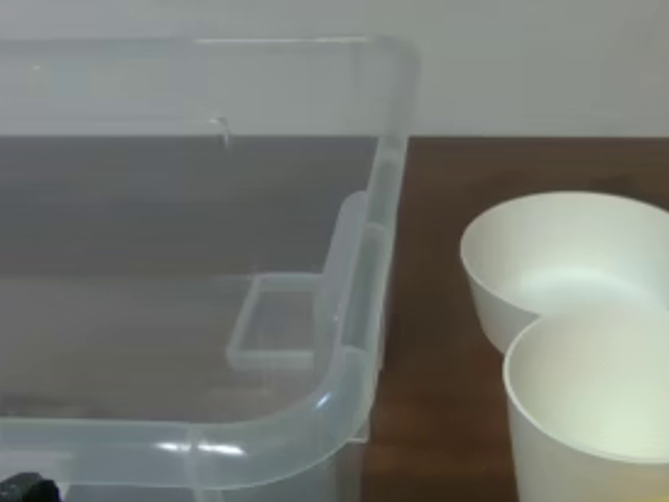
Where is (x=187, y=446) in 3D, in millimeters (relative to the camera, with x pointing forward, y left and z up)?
(158, 28, -38)

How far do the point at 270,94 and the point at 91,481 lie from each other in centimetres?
26.2

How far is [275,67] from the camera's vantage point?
38.6 centimetres

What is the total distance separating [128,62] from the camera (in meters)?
0.396

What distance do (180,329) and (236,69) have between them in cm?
13.4

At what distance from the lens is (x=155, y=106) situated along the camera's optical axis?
40.8 cm

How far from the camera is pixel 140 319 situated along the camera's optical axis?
0.433 m

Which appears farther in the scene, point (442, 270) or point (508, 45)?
point (508, 45)

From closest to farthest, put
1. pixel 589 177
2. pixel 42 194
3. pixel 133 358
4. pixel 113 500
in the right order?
1. pixel 113 500
2. pixel 133 358
3. pixel 42 194
4. pixel 589 177

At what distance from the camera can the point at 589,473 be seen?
213mm

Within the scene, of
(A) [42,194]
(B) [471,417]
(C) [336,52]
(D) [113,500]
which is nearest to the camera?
(D) [113,500]

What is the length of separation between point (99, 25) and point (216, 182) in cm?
23.8

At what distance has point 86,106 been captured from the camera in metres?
0.412

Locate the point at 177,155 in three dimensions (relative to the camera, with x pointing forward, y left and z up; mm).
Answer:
(424, 79, 49)

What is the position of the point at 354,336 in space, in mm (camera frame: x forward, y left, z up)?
(177, -5, -19)

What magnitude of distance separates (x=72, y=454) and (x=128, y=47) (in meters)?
0.273

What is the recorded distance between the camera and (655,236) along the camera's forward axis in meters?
0.393

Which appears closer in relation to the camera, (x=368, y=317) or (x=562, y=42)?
(x=368, y=317)

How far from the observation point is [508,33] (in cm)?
55.8

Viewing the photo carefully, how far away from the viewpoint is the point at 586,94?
57.3 cm

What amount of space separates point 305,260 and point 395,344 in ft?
0.234

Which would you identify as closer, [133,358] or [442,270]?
[133,358]

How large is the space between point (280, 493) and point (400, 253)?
1.008ft
